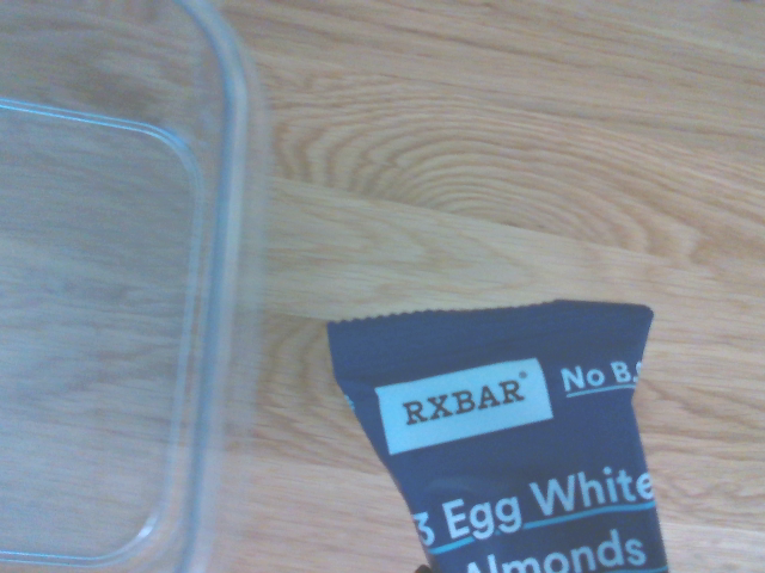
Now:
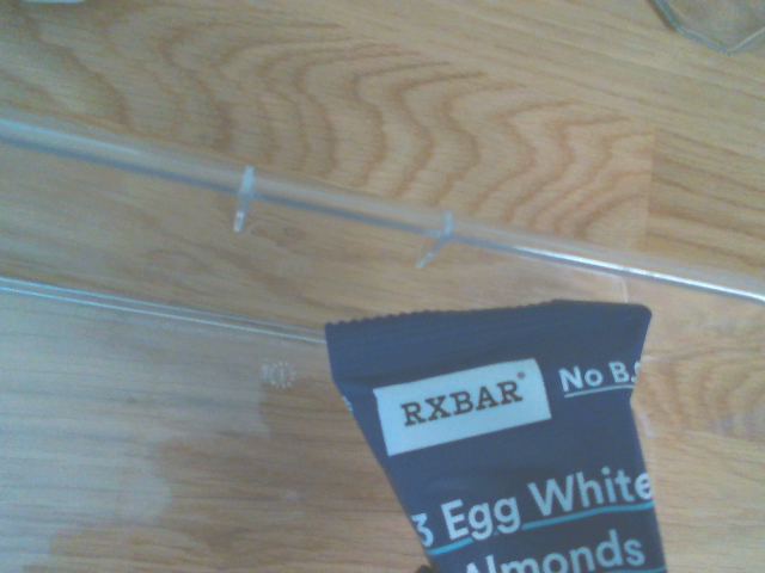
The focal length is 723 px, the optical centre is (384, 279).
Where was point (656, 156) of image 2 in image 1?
out of view
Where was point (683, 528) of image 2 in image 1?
[256, 259]
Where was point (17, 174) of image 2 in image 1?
out of view
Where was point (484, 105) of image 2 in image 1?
out of view
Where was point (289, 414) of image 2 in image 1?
out of view
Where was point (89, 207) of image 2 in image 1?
out of view
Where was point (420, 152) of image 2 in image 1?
out of view
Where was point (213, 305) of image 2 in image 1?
out of view
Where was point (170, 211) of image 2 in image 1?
out of view
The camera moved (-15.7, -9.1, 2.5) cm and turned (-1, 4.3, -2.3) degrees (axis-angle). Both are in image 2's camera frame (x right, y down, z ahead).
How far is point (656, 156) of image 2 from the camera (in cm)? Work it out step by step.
Same point in image 1: out of view, so can't triangulate
Depth by eye ≈ 24.7 cm
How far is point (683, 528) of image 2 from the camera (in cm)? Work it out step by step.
Same point in image 1: (256, 259)
Lens distortion: small
With the camera's turn undone = (256, 259) rotated by (1, -4.3, 2.3) degrees = (200, 240)
Shift in x = 200 − 683 = -483 px
Pixels from centre = 200 − 384 = -184 px
Depth = (focal length × move right − pixels from centre × move ahead) / shift = (723 × (-15.7) − (-184) × 2.5) / (-483) = (-11351.1 − (-460)) / (-483) = -10891.1 / (-483) = 22.5 cm
